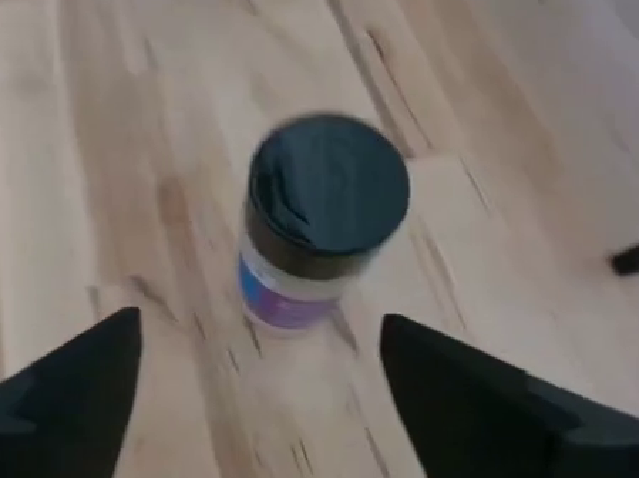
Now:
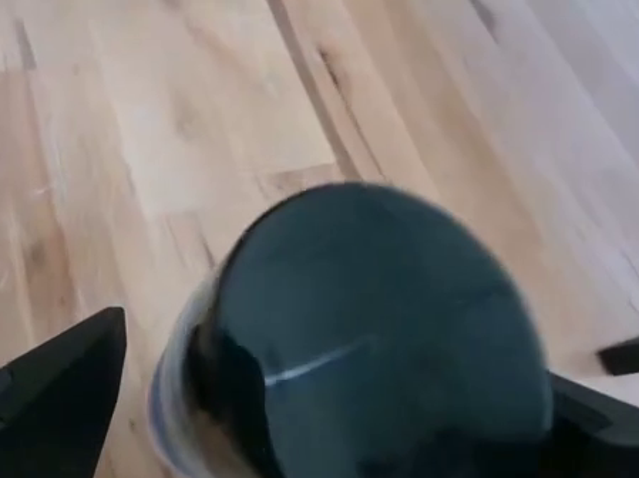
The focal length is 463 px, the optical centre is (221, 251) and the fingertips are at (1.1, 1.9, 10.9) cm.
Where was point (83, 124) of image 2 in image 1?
[188, 103]
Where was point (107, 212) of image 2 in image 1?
[205, 158]
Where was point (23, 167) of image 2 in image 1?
[153, 134]
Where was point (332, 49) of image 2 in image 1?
[377, 26]
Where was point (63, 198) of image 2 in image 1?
[178, 152]
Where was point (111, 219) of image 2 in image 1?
[207, 162]
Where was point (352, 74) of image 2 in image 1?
[393, 43]
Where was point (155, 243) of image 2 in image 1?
[235, 174]
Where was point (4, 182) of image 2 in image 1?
[143, 144]
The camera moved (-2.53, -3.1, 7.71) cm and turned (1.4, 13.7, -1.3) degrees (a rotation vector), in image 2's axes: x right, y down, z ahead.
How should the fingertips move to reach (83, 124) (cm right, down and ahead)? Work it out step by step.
In image 1: (188, 103)
Lens distortion: small
With the camera's turn undone = (188, 103) rotated by (-1.4, -13.7, 1.3) degrees = (77, 107)
Shift in y = 107 - 124 = -17 px
Pixels from centre = 107 - 251 = -144 px
Depth = (focal length * move down - pixels from centre * move ahead) / shift = (463 * (-3.1) - (-144) * 7.71) / (-17) = (-1435.3 - (-1110.24)) / (-17) = -325.06 / (-17) = 19.1 cm
Right of the camera = (x - centre x) * depth / focal length = (83 - 221) * 19.1 / 463 = -5.7 cm
Down from the camera = (y - centre y) * depth / focal length = (124 - 251) * 19.1 / 463 = -5.2 cm
Offset = (right, down, depth) - fingertips = (-5.7, -5.2, 19.1) - (1.1, 1.9, 10.9) = (-6.8, -7.1, 8.2) cm
Would closing now pinch that exact spot? no
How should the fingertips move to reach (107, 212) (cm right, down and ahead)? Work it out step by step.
In image 1: (205, 158)
Lens distortion: small
With the camera's turn undone = (205, 158) rotated by (-1.4, -13.7, 1.3) degrees = (93, 165)
Shift in y = 165 - 212 = -47 px
Pixels from centre = 165 - 251 = -86 px
Depth = (focal length * move down - pixels from centre * move ahead) / shift = (463 * (-3.1) - (-86) * 7.71) / (-47) = (-1435.3 - (-663.06)) / (-47) = -772.24 / (-47) = 16.4 cm
Right of the camera = (x - centre x) * depth / focal length = (107 - 221) * 16.4 / 463 = -4.0 cm
Down from the camera = (y - centre y) * depth / focal length = (212 - 251) * 16.4 / 463 = -1.4 cm
Offset = (right, down, depth) - fingertips = (-4.0, -1.4, 16.4) - (1.1, 1.9, 10.9) = (-5.1, -3.3, 5.5) cm
Would closing now pinch that exact spot? no
